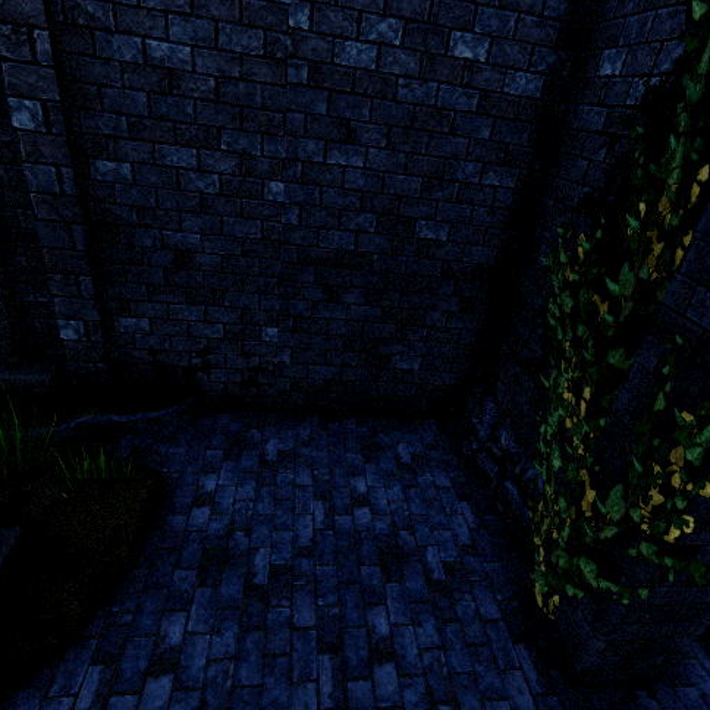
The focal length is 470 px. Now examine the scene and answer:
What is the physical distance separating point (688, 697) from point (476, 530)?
1.94 metres

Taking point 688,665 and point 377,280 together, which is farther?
point 377,280

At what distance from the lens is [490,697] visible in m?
3.08

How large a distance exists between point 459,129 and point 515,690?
4.65 metres

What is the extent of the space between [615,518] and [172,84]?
185 inches

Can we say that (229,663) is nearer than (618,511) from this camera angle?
No

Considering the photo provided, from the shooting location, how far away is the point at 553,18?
4.14 metres

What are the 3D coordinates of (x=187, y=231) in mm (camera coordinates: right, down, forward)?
(-1612, -1179, 4679)

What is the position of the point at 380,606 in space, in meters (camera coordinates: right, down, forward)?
(0.21, 2.01, 3.61)

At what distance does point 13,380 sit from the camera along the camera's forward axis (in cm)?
483

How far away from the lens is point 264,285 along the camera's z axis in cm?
500

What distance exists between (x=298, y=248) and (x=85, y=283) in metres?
2.11

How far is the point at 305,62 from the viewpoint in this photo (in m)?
4.13

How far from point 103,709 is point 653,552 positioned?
11.2 feet

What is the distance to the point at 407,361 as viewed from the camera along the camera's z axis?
559cm

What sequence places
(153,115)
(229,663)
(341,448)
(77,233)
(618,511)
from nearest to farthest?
1. (618,511)
2. (229,663)
3. (153,115)
4. (77,233)
5. (341,448)

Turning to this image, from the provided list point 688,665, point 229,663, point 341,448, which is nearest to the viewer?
point 229,663

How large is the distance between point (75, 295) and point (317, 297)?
7.84 feet

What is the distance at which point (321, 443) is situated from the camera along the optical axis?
17.5 ft

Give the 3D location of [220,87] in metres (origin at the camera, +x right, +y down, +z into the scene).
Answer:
(-1.13, -2.24, 4.16)

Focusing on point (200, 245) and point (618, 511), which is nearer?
point (618, 511)

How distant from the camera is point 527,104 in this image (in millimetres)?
4429

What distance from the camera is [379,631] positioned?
135 inches
